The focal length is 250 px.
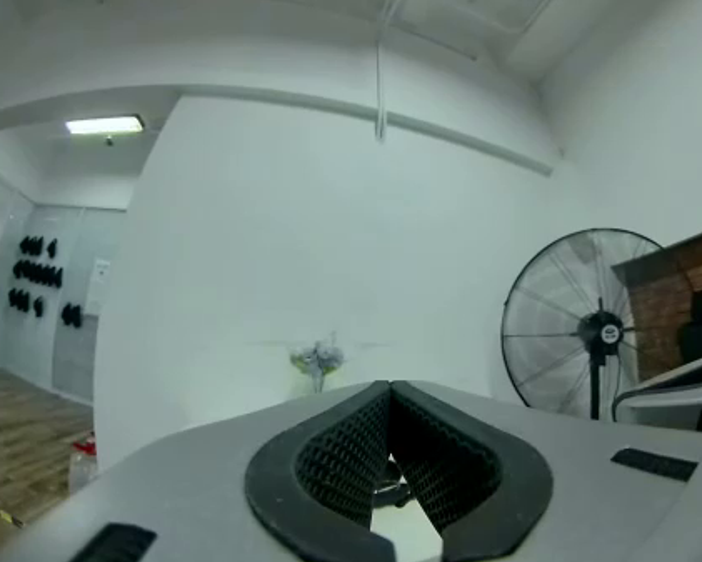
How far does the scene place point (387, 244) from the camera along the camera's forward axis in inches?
38.34

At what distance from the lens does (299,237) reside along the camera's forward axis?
35.89 inches

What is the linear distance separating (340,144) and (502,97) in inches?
52.11

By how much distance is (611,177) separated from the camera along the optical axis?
0.996m

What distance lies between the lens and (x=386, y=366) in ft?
2.867

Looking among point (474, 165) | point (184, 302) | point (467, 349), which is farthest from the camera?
point (474, 165)

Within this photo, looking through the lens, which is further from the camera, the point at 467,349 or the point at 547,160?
the point at 547,160

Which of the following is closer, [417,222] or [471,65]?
[417,222]

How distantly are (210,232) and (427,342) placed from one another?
0.894m

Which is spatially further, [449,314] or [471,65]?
[471,65]

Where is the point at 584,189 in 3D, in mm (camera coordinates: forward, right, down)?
(1171, 1509, -578)

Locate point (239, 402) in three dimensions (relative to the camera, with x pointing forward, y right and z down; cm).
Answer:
(75.8, -36.2, 39.3)

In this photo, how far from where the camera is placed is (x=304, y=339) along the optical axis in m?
0.842

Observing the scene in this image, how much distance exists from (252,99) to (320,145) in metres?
0.433

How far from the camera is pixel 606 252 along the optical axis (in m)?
0.694

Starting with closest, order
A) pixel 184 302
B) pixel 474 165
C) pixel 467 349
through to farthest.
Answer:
pixel 184 302
pixel 467 349
pixel 474 165

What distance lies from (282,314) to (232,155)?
67.4 cm

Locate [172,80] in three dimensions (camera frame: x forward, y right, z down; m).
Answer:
(0.881, -0.893, -0.930)

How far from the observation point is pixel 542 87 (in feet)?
4.520

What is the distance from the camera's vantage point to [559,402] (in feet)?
2.340

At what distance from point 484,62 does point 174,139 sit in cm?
214.0

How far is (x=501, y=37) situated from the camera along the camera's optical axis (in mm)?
1182

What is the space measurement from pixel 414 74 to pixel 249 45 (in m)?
0.957
